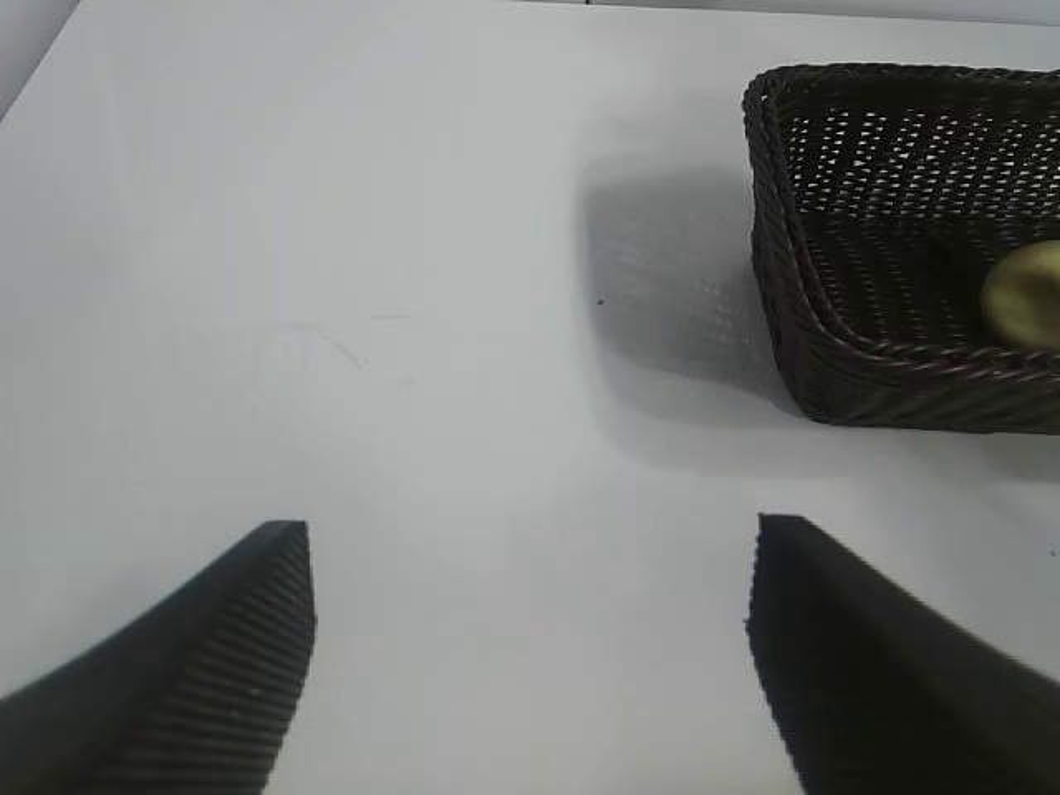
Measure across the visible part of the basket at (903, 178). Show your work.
Real size ≈ 18.5 cm
Edge pixels: (901, 67), (901, 426)
Size in pixels = 426 - 67 = 359 px
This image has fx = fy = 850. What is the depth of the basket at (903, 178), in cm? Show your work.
Depth = focal length × real size / size in pixels = 850 × 18.5 / 359 = 43.8 cm
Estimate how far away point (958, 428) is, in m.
0.429
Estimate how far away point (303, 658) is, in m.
0.116
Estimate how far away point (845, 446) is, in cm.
42.4
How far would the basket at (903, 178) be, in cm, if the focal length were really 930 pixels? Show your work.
Depth = focal length × real size / size in pixels = 930 × 18.5 / 359 = 47.9 cm
